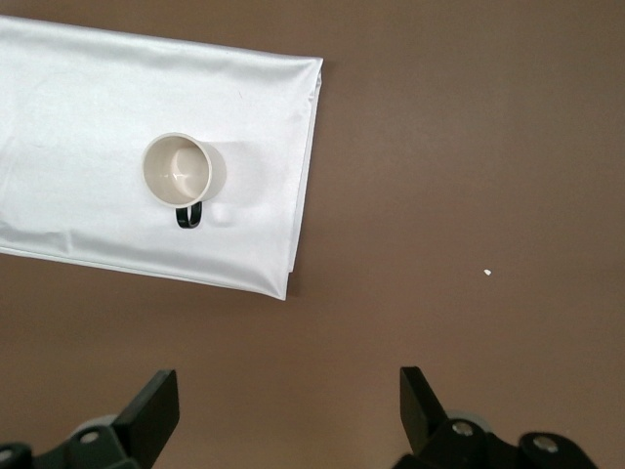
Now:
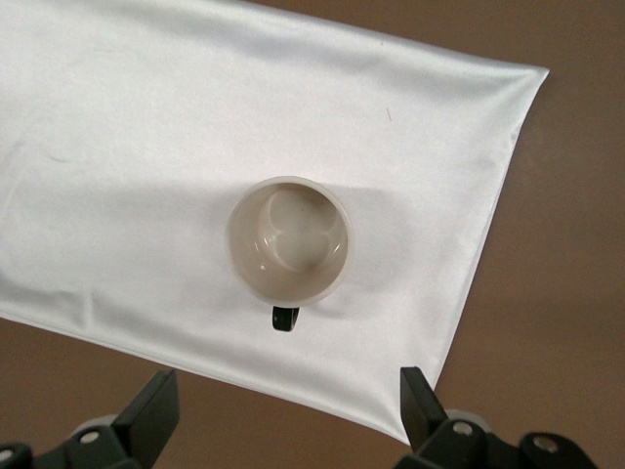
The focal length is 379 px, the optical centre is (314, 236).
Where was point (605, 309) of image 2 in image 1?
[386, 199]
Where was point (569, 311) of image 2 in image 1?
[366, 203]
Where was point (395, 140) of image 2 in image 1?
[245, 110]
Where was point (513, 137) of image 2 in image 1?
[309, 99]
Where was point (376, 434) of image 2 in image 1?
[263, 299]
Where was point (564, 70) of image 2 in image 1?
[339, 58]
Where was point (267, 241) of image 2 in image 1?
[177, 182]
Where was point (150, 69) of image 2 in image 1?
[91, 82]
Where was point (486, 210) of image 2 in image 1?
[306, 146]
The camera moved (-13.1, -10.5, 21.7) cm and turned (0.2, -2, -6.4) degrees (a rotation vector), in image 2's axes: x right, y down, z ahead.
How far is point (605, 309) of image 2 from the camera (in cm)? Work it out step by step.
In image 1: (386, 199)
Lens distortion: small
Without the rotation = (386, 199) rotated by (-0.2, 2, 6.4) degrees = (403, 209)
Shift in x = 403 - 605 = -202 px
Pixels from centre = 403 - 314 = 89 px
Depth = (focal length · move right - pixels from centre · move ahead) / shift = (379 · (-13.1) - 89 · 21.7) / (-202) = (-4964.9 - 1931.3) / (-202) = -6896.2 / (-202) = 34.1 cm
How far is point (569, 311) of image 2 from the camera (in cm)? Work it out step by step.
In image 1: (366, 203)
Lens distortion: small
Without the rotation = (366, 203) rotated by (-0.2, 2, 6.4) degrees = (383, 211)
Shift in x = 383 - 569 = -186 px
Pixels from centre = 383 - 314 = 69 px
Depth = (focal length · move right - pixels from centre · move ahead) / shift = (379 · (-13.1) - 69 · 21.7) / (-186) = (-4964.9 - 1497.3) / (-186) = -6462.2 / (-186) = 34.7 cm
